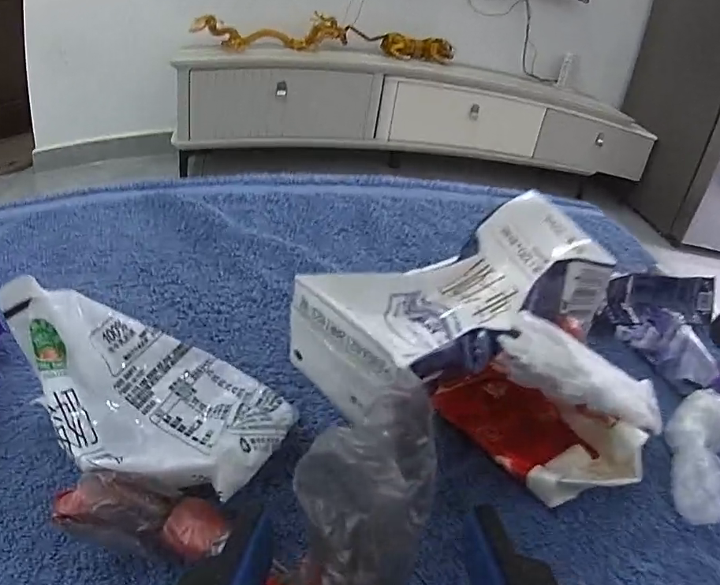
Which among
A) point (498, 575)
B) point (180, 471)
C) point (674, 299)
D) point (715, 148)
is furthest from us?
point (715, 148)

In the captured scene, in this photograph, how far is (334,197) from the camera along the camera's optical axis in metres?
0.348

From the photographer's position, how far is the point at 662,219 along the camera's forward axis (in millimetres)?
1761

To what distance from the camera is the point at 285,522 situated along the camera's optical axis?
0.149m

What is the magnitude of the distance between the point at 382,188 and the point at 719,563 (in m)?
0.334

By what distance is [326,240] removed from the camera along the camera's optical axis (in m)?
0.297

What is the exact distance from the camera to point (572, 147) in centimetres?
171.2

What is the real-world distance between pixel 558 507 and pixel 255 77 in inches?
56.51

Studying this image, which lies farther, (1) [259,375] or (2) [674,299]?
(2) [674,299]

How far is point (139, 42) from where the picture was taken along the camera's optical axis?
1.391 meters

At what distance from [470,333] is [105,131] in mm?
1816

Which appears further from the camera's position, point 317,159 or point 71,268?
point 317,159

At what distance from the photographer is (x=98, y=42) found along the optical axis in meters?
1.347

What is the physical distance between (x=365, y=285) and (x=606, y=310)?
17.3cm

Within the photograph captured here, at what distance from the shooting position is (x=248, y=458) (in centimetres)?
15.2

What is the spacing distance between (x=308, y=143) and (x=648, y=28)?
1627mm

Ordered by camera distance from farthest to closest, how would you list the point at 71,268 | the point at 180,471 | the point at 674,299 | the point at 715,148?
the point at 715,148 → the point at 674,299 → the point at 71,268 → the point at 180,471

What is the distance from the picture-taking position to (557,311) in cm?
18.4

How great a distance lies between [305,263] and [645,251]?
0.310 meters

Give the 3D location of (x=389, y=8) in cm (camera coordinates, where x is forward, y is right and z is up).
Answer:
(152.0, 9.5, 103.0)

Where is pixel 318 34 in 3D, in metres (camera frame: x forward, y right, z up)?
(1.453, -0.136, 0.872)

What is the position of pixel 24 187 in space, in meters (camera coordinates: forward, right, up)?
(1.436, -1.203, 0.449)

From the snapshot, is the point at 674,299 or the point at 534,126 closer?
the point at 674,299
